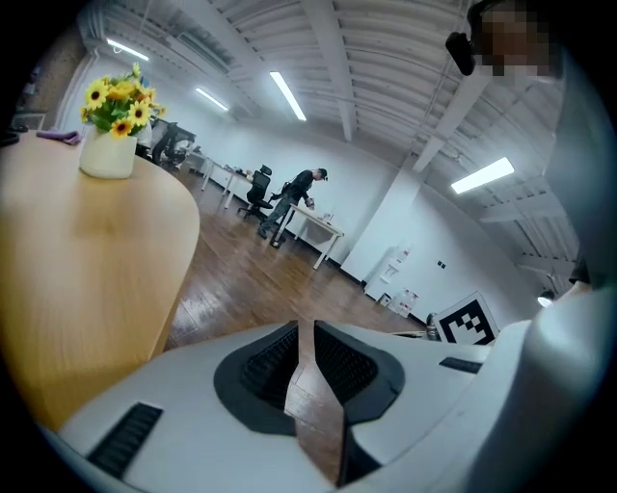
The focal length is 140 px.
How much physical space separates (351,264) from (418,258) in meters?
1.451

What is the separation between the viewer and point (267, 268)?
1.631m

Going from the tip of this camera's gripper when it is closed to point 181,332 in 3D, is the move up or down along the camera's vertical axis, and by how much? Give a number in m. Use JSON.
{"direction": "down", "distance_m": 0.395}

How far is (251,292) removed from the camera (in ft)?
3.734

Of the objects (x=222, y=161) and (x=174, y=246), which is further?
(x=222, y=161)

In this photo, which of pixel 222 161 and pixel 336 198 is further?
pixel 222 161

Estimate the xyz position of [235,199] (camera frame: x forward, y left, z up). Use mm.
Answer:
(3880, 2054, 1339)

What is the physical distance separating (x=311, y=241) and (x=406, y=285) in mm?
2315

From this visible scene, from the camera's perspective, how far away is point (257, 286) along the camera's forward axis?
1.253 meters

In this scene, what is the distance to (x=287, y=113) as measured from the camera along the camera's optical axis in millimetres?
2893

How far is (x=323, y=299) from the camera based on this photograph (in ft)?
5.366

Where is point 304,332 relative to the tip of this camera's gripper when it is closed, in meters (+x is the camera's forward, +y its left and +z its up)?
(0.927, 0.029, -0.621)

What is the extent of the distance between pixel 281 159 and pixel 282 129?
93.5cm

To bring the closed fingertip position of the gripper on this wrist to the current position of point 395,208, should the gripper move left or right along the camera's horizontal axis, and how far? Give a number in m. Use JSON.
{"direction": "right", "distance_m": 1.725}

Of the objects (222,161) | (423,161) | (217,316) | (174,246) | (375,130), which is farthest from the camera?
(222,161)

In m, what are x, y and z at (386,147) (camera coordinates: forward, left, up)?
(2.562, -1.695, 2.111)

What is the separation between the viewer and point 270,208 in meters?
3.031

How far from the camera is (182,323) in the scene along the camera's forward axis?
1.954 feet

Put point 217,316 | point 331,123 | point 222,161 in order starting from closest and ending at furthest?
point 217,316, point 331,123, point 222,161

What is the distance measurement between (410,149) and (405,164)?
32.2 cm

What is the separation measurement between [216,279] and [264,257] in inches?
31.65

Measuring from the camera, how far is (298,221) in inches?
135.38

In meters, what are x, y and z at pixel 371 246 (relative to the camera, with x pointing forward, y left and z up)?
(2.780, -1.292, -0.019)

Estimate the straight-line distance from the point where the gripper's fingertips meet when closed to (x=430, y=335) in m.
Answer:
0.179

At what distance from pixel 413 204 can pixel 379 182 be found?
2.743 ft

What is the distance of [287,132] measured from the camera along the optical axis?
129.63 inches
